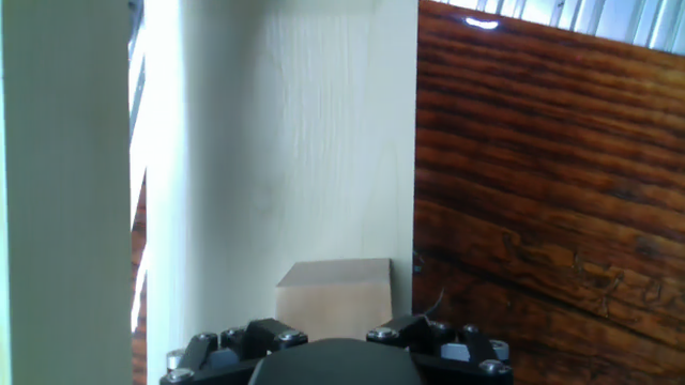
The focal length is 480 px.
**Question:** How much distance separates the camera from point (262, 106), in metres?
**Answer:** 0.295 metres

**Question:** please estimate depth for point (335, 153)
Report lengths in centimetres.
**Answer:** 29.0 centimetres

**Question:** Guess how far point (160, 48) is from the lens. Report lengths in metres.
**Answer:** 0.302 metres

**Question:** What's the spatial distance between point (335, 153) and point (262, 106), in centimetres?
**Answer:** 5.3 centimetres

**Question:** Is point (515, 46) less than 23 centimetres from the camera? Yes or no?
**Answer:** no

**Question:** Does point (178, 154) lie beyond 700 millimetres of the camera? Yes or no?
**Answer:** no

